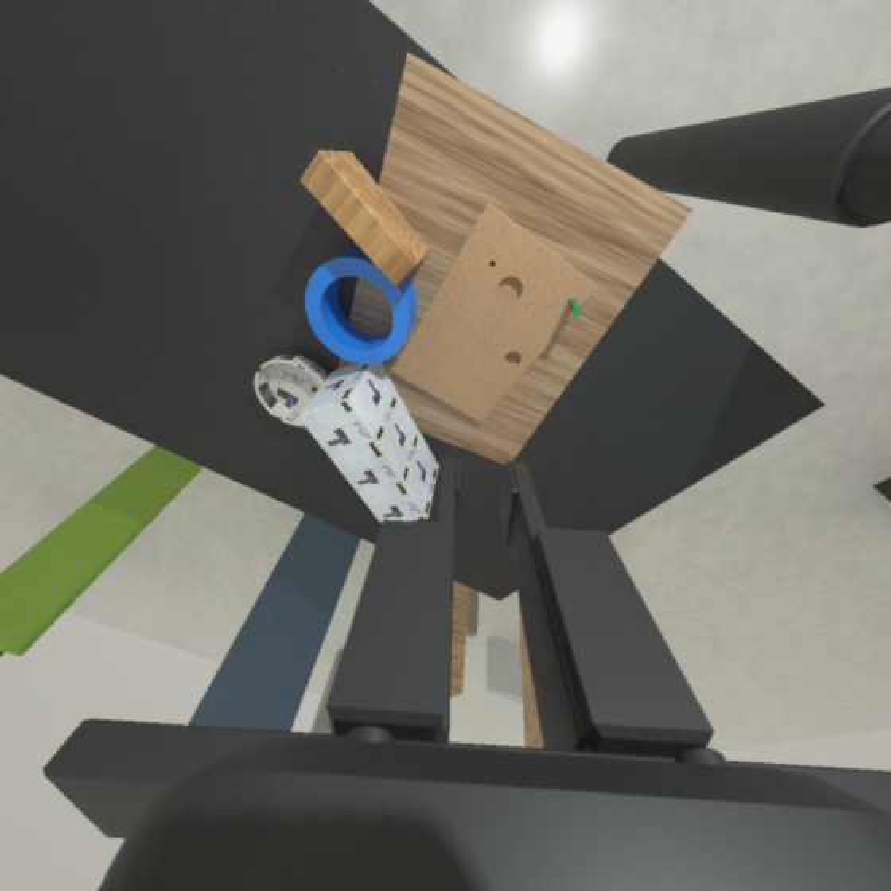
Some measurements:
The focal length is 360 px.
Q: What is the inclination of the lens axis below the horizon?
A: roughly 51 deg
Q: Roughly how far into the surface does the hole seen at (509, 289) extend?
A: roughly 8 millimetres
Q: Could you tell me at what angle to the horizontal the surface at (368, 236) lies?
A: roughly 0 deg
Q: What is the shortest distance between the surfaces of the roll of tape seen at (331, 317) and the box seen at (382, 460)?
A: roughly 10 millimetres
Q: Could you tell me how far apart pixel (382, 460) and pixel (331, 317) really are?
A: roughly 168 millimetres
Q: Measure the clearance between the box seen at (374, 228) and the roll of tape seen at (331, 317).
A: roughly 7 millimetres
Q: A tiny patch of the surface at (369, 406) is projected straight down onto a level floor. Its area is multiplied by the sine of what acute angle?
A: roughly 0 deg
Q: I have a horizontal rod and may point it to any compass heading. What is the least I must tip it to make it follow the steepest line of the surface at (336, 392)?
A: roughly 90 deg
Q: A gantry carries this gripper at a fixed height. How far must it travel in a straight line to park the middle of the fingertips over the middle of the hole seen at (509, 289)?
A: roughly 28 millimetres
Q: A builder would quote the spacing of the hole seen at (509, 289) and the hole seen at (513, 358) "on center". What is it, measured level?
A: roughly 78 millimetres
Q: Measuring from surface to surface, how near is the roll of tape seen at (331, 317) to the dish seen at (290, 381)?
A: roughly 57 millimetres
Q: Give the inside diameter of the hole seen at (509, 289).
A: roughly 26 millimetres
